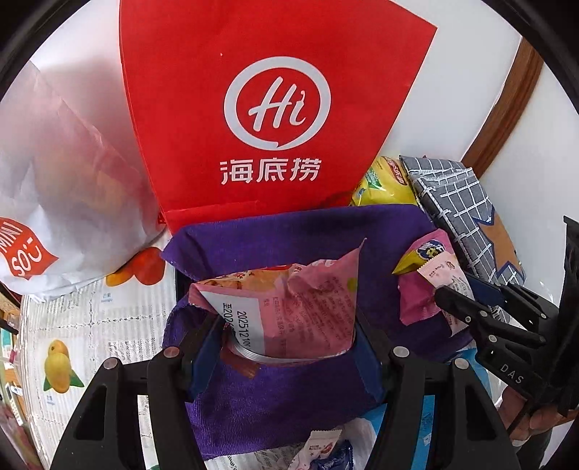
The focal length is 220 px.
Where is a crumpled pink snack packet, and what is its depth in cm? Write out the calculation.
Position in the image: (304, 307)
Edges: (273, 267), (295, 363)
Span in pixels = sqrt((295 - 273)^2 + (363 - 267)^2) = 98 px
True span: about 4.5 cm
Depth = focal length * true span / span in pixels = 220 * 4.5 / 98 = 10.1 cm
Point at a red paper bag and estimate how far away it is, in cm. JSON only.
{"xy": [275, 109], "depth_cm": 14.3}
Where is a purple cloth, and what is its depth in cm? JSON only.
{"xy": [290, 235], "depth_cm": 24.9}
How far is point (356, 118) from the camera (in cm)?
16.1
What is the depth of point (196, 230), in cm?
21.0
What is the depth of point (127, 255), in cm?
20.4
